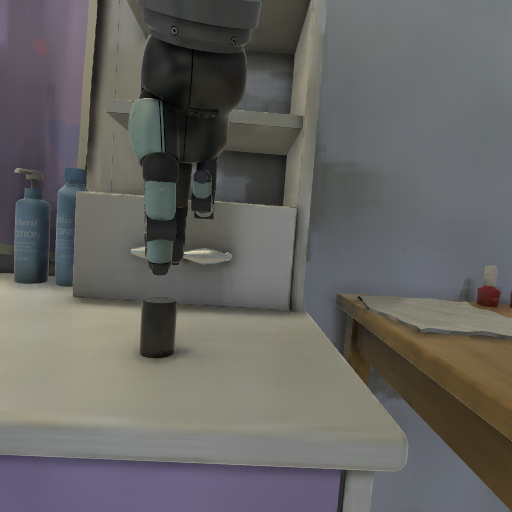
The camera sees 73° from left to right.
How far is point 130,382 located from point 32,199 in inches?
15.61

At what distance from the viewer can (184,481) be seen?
0.179 meters

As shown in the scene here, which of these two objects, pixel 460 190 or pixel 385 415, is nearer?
pixel 385 415

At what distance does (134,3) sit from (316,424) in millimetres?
539

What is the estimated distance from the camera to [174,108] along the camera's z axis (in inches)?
8.45

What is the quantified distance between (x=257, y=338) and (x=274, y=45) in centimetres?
45.7

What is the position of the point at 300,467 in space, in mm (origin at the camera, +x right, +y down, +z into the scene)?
(22, 106, 172)

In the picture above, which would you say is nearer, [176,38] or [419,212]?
[176,38]

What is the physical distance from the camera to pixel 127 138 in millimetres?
553

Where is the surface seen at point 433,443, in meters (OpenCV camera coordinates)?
(0.350, 0.370, 0.676)

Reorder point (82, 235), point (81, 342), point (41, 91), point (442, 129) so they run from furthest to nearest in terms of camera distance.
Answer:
point (442, 129)
point (41, 91)
point (82, 235)
point (81, 342)

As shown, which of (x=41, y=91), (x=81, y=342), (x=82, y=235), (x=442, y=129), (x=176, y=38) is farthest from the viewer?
(x=442, y=129)

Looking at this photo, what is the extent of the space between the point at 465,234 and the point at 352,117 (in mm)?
307

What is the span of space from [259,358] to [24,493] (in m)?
0.154

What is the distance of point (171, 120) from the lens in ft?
0.679

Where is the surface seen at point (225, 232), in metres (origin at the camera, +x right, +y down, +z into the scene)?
(-0.036, -0.028, 0.406)

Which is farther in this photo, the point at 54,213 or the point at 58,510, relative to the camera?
the point at 54,213

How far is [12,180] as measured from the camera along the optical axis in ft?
1.702

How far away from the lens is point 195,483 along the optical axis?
0.180 m

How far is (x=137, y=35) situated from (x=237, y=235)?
388mm

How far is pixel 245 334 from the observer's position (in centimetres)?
31.9

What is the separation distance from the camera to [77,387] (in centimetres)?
19.5

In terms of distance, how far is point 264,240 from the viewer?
40.8 centimetres
